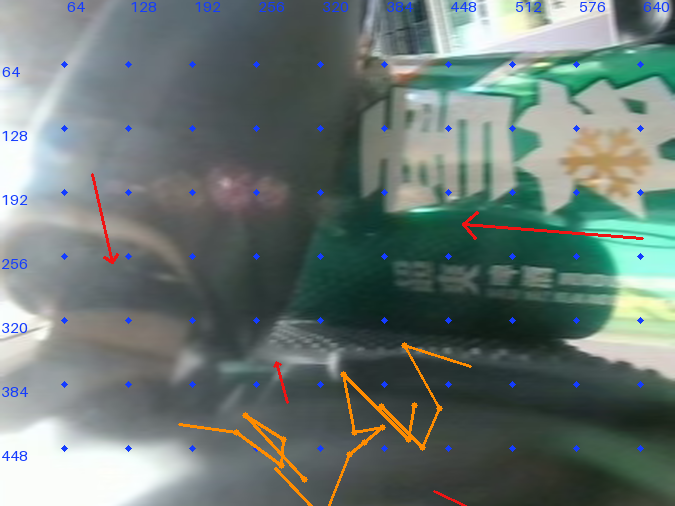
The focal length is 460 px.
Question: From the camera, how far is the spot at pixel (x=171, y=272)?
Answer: 1.9 inches.

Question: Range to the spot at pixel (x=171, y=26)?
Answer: 1.9 inches.

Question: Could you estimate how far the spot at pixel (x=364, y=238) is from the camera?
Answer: 2.5 inches.

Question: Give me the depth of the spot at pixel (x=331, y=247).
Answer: 2.5 inches.

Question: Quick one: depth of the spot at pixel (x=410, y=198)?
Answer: 2.4 inches.

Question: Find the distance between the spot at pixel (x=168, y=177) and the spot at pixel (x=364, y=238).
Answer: 1.0 inches.

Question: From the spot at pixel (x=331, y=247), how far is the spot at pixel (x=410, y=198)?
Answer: 0.5 inches.

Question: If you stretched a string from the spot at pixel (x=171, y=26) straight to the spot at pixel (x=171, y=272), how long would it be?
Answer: 1.0 inches.

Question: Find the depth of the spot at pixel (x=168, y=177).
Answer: 1.9 inches.

